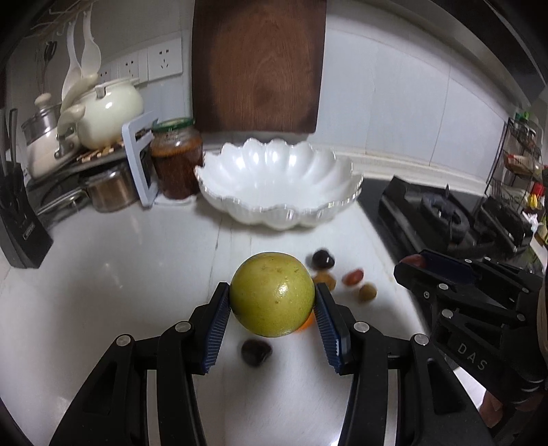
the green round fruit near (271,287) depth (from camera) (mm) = 95
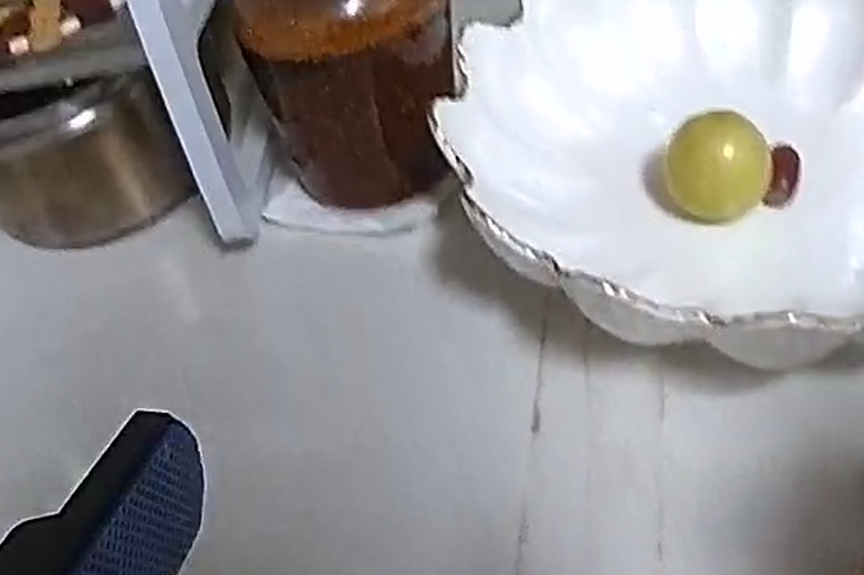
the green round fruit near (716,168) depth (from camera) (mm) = 400
